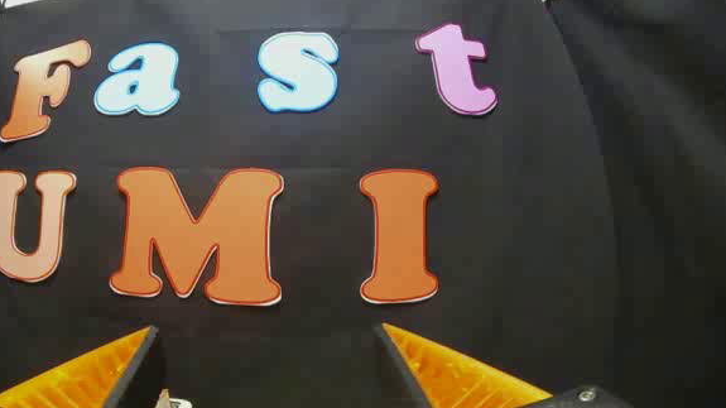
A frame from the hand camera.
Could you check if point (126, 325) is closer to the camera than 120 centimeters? yes
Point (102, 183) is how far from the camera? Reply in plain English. The estimated depth of point (102, 183) from the camera is 69.5 centimeters.
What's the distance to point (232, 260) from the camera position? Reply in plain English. The z-distance from the camera to point (232, 260) is 69.4 centimeters.
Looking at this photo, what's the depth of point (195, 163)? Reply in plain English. The estimated depth of point (195, 163) from the camera is 72.8 centimeters.
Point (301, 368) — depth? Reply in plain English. The range from the camera to point (301, 368) is 67.7 centimeters.
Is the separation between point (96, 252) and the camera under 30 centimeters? no
